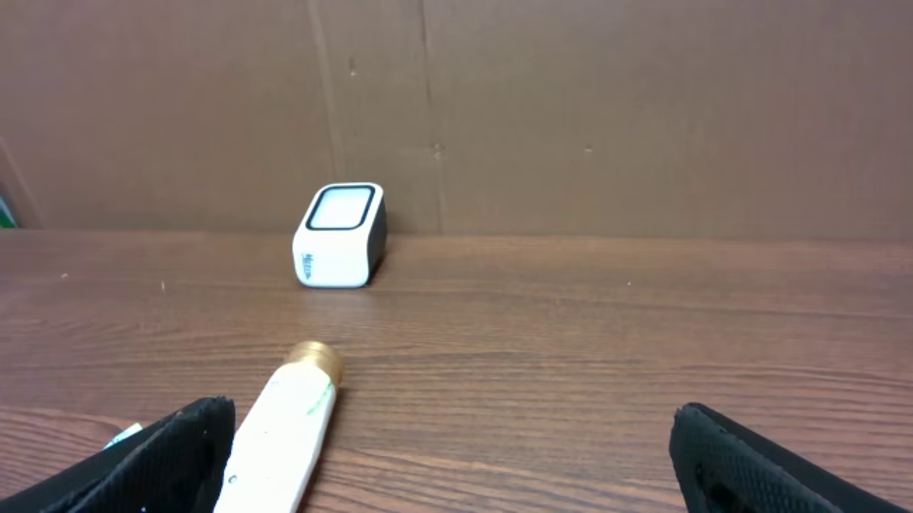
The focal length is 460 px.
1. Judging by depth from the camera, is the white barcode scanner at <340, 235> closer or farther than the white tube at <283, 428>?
Farther
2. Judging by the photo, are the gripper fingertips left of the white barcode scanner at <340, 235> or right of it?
Right
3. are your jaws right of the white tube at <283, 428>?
Yes
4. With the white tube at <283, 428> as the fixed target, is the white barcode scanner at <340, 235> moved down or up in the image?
Down
